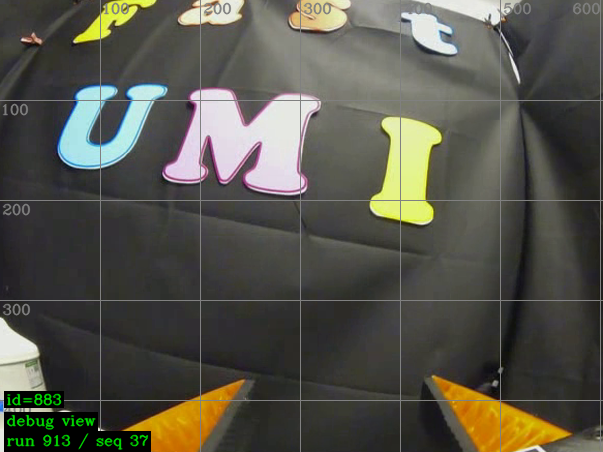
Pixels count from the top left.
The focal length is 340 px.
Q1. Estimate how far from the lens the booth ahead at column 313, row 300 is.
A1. About 68.6 cm

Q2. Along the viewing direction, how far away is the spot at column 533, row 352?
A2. About 55.9 cm

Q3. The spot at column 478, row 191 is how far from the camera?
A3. About 74.0 cm

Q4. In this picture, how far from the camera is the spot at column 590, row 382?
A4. About 40.4 cm

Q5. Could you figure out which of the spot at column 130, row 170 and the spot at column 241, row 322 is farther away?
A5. The spot at column 130, row 170

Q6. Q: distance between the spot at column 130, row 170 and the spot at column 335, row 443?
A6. About 88.0 cm

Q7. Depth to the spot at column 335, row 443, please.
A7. About 59.0 cm

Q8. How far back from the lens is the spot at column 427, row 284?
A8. About 68.9 cm

